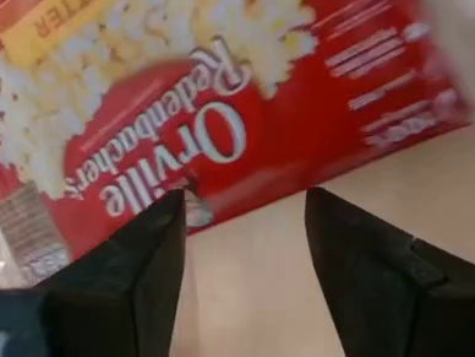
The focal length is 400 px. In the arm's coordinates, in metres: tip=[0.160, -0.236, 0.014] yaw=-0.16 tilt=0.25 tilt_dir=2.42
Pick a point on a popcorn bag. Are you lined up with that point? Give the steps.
Popcorn bag: pixel (197, 54)
Going straight down, the gripper lands at: (252, 191)
Gap right in the picture ~ -0.017 m
Gap up in the picture ~ 0.042 m
Picture right, in the arm's axes = (cos(yaw), sin(yaw)) = (cos(-0.16), sin(-0.16)) = (0.987, -0.159)
Picture up, in the arm's axes = (-sin(yaw), cos(yaw)) = (0.159, 0.987)
Move = gap right * picture right + gap up * picture up = -0.017 * (0.987, -0.159) + 0.042 * (0.159, 0.987) = (-0.010, 0.044) m
Goal = tip + move = (0.160, -0.236) + (-0.010, 0.044) = (0.150, -0.192) m
Distance to move = sqrt((-0.010)**2 + 0.044**2) = 0.045 m
Lined up (within 0.02 m)? 0.045 >= 0.02, so no
